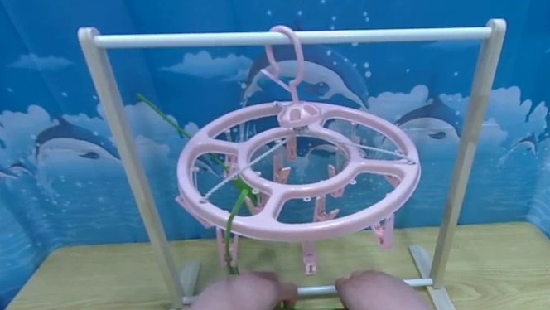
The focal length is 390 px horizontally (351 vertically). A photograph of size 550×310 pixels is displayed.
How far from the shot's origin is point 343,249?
2.443ft

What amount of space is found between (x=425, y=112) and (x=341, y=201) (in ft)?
0.801

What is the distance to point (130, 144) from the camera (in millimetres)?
489

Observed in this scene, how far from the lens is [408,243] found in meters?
0.750

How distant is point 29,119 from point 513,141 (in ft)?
2.603

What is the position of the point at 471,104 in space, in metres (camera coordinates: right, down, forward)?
(0.240, -0.069, 0.469)

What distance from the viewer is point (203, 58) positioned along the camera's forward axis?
0.597 m

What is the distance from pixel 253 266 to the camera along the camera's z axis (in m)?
0.711

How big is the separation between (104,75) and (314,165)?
359 mm

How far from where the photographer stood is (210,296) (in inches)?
16.05

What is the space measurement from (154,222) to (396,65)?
426 millimetres

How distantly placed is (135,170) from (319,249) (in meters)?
0.393

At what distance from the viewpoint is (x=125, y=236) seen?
80.2cm

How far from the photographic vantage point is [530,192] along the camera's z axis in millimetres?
738

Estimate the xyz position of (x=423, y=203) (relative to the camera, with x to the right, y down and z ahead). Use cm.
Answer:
(30.0, 10.8, 76.1)

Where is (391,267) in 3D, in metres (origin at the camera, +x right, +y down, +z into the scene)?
(0.219, 0.235, 0.704)

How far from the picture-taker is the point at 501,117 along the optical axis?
634 millimetres
